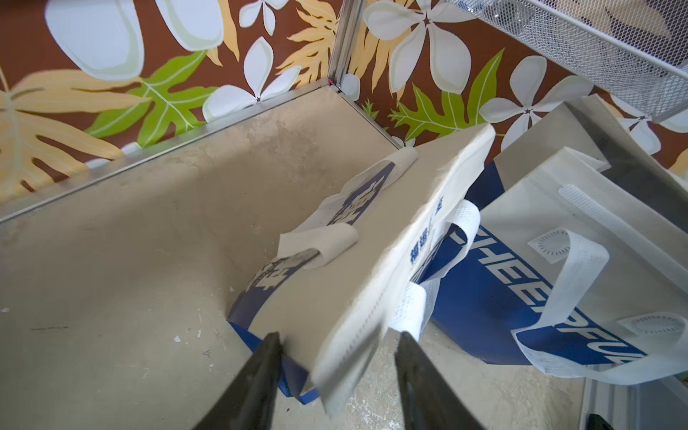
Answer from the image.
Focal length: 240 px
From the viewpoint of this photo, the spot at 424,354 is 8.1 centimeters away.
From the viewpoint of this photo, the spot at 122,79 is 31.0 centimeters away.
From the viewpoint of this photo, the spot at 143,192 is 33.9 centimeters away.
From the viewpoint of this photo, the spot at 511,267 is 22.4 centimeters away.
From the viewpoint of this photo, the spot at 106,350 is 25.3 centimeters away.
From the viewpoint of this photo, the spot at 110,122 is 33.2 centimeters away.
